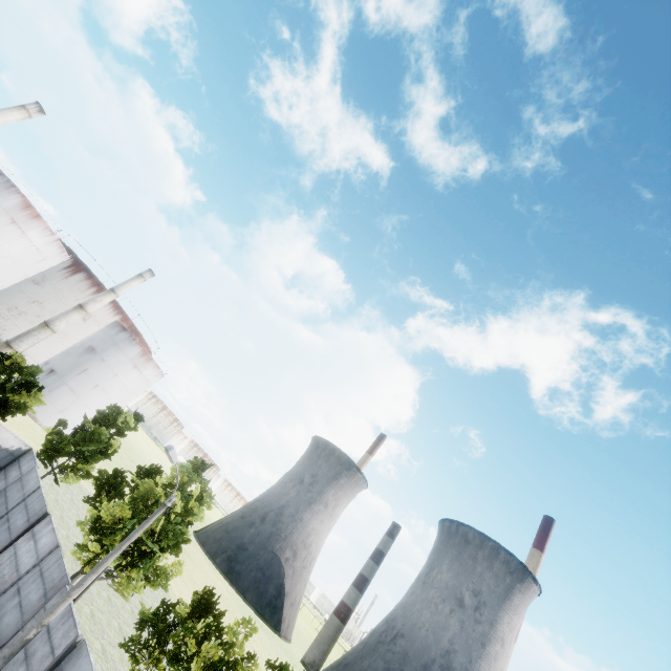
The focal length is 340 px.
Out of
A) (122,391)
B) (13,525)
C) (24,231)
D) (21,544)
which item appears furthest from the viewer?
(122,391)

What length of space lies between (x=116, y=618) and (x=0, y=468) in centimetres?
1419

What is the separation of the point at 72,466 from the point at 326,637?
84202 millimetres

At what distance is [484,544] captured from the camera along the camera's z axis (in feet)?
248

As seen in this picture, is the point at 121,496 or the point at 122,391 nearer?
the point at 121,496

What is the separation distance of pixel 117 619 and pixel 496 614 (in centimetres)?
7450

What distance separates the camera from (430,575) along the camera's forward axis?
76.6 m

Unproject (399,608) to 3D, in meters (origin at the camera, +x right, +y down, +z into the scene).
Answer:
(14.22, 60.24, 74.00)

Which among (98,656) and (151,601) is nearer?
(98,656)

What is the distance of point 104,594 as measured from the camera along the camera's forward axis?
87.7 ft

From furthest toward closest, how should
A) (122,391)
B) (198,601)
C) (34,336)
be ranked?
1. (122,391)
2. (34,336)
3. (198,601)

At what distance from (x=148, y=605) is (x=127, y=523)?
22.9m

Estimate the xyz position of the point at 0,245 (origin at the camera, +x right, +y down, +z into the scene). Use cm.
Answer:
(-4197, -1123, 4203)

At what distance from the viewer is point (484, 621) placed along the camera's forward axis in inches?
2657

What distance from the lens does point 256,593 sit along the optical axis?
7988cm

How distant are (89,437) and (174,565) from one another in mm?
12943

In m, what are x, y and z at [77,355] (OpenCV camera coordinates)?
(-40.78, 3.23, 52.94)

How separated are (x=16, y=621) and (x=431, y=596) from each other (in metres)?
80.1

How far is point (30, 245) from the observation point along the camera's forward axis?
145 feet

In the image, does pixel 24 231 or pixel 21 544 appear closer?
pixel 21 544

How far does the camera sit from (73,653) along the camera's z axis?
1280 centimetres

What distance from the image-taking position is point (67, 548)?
2753 centimetres

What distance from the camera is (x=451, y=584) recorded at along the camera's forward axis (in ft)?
238
